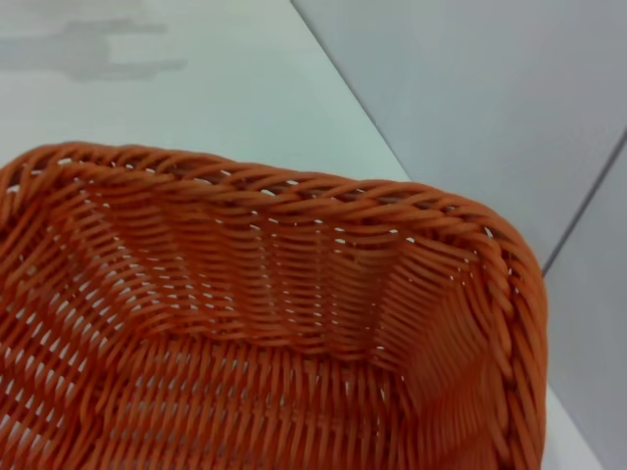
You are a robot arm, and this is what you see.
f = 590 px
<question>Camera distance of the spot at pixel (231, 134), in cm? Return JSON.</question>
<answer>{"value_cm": 44.5}</answer>
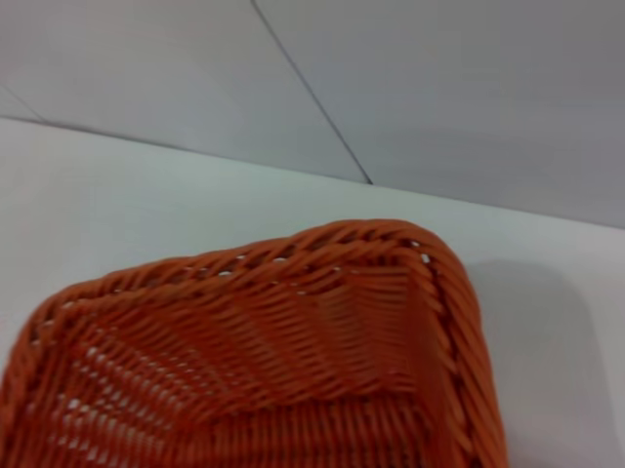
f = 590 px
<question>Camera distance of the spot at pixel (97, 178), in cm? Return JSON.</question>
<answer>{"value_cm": 49.2}</answer>
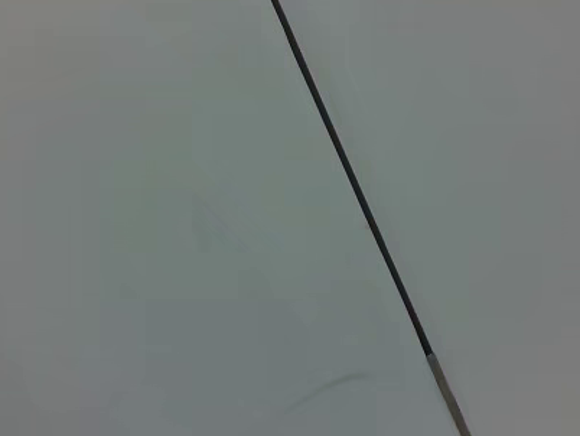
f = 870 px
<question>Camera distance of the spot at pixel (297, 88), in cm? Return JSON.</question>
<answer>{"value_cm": 41.3}</answer>
